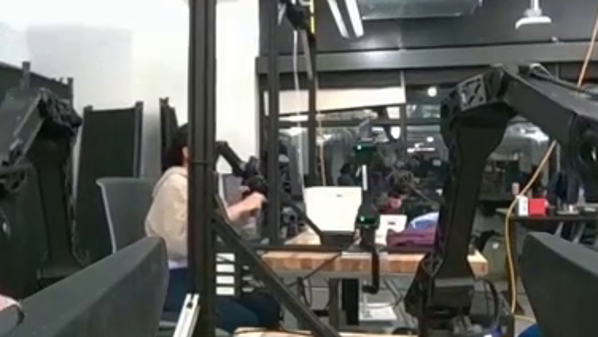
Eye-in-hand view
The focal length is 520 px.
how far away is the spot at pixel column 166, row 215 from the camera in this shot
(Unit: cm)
186.7 cm
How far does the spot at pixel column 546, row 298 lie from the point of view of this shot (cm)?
9.7 cm
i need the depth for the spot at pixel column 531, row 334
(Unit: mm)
647 mm
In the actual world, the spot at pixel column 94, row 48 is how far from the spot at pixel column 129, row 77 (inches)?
12.7 in
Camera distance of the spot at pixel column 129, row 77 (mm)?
3588 mm
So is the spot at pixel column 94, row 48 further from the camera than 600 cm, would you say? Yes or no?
no
